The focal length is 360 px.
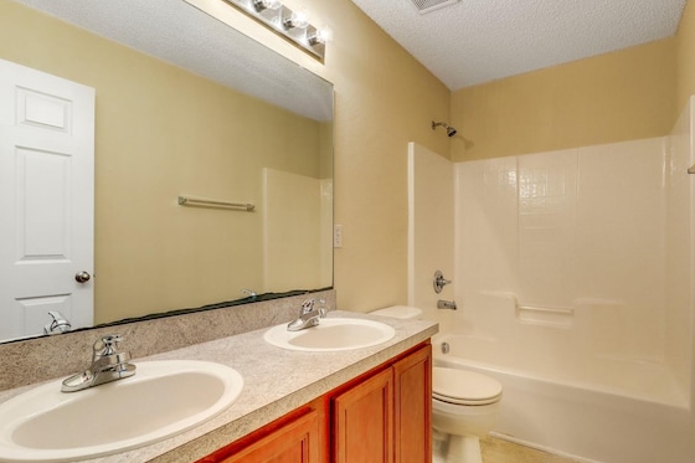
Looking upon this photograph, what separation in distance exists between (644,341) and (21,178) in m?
3.16

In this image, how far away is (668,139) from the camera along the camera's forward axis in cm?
228

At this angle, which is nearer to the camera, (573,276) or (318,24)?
(318,24)

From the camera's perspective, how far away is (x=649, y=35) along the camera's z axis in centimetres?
225

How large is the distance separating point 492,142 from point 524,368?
5.79 ft

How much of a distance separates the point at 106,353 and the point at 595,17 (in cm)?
281

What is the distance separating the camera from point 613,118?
8.06 ft

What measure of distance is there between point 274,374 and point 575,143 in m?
2.68

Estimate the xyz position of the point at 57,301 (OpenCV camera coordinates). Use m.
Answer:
(-0.72, 0.17, 0.91)

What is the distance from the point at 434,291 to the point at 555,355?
0.98 meters

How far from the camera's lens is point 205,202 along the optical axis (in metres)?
1.26

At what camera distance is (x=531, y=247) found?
8.89ft

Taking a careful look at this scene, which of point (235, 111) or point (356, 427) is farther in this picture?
point (235, 111)

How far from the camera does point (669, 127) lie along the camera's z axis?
2.28m

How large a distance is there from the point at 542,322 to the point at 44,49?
3008 mm

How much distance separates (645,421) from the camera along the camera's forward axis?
1.73 metres

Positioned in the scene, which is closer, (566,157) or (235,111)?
(235,111)

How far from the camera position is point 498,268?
284 centimetres

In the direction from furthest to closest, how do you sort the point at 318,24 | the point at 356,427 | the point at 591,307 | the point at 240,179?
the point at 591,307 > the point at 318,24 > the point at 240,179 > the point at 356,427

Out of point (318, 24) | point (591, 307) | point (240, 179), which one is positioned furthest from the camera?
point (591, 307)

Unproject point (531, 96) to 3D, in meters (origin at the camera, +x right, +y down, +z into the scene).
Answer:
(1.41, -1.03, 2.74)

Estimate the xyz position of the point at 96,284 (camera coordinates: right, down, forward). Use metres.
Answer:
(-0.67, 0.14, 0.98)

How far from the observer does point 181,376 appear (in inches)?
35.4
